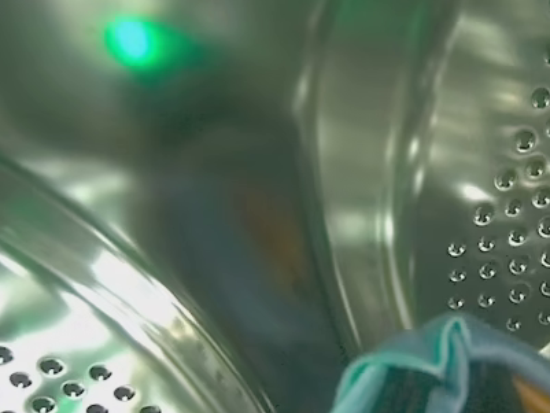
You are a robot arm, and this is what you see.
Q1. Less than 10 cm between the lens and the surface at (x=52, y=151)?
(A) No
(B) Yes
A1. A

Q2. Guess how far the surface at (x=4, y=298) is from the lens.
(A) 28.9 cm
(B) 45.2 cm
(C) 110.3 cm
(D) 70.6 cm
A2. A

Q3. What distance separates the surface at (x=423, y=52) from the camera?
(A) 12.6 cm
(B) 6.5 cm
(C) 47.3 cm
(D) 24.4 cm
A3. D

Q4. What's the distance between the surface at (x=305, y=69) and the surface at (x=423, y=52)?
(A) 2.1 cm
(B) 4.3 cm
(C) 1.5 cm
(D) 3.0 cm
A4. B

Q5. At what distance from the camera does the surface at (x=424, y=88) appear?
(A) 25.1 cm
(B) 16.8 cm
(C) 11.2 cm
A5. A

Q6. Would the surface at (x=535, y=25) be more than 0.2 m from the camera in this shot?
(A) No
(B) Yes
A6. B

